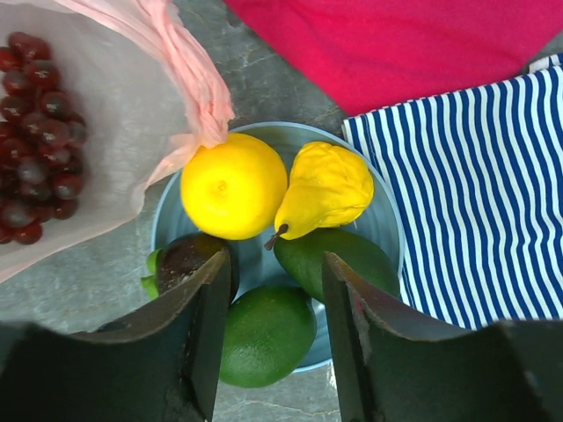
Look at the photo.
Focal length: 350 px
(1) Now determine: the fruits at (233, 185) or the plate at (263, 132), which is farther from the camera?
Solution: It's the plate.
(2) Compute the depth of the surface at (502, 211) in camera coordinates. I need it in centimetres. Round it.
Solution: About 27 centimetres.
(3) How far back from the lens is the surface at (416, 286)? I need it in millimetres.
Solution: It's 280 millimetres away.
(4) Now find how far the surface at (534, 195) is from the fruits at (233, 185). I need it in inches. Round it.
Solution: It comes to 9 inches.
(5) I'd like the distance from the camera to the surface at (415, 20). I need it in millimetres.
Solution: Around 261 millimetres.
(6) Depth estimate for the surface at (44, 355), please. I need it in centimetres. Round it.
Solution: Its depth is about 4 centimetres.
